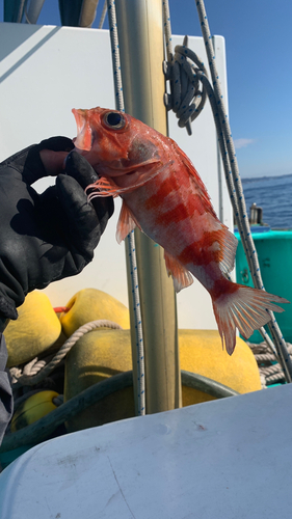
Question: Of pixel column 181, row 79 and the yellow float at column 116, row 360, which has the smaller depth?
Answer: Pixel column 181, row 79

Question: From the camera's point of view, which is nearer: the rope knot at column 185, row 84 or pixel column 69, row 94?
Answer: The rope knot at column 185, row 84

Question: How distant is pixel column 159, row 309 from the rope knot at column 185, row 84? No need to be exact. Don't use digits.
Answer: Four hundred thirty-eight millimetres

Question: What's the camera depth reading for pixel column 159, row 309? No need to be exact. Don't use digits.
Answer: Eight hundred thirty-nine millimetres

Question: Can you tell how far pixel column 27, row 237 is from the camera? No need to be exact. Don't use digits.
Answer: Five hundred sixty-six millimetres

